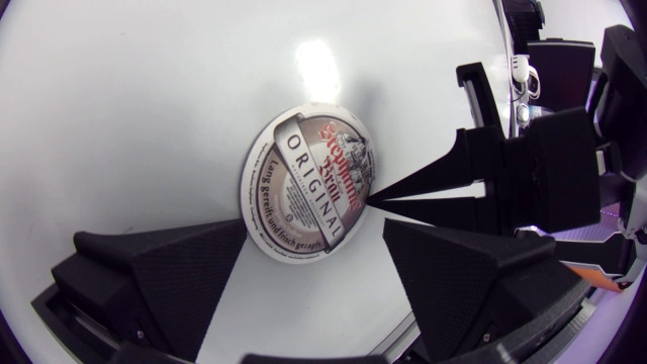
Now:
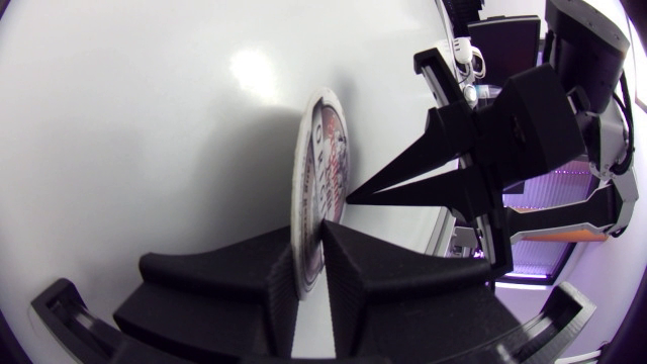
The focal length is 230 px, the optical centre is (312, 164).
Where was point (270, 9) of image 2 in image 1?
[362, 27]
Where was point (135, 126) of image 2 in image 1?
[264, 104]
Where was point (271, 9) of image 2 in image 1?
[362, 27]
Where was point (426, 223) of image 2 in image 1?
hidden
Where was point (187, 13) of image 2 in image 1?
[303, 24]
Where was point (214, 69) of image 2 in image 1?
[322, 71]
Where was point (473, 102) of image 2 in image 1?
[524, 122]
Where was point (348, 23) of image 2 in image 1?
[418, 41]
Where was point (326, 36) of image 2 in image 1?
[401, 52]
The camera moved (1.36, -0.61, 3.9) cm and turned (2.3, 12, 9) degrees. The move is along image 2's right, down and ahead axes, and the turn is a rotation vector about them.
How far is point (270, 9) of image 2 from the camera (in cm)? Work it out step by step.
Same point in image 1: (362, 27)
Lens distortion: too large to triangulate
Depth by eye ≈ 10.6 cm
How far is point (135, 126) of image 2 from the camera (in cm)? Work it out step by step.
Same point in image 1: (264, 104)
Lens distortion: too large to triangulate
Depth by eye ≈ 6.4 cm
